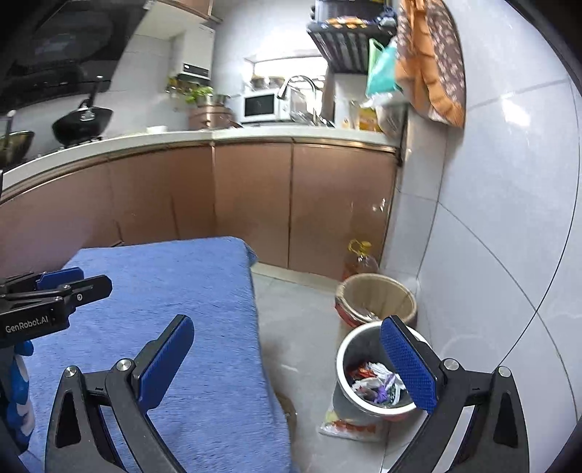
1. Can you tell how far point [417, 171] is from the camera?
62 cm
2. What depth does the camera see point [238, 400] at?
21 cm
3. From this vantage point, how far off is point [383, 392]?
46 cm
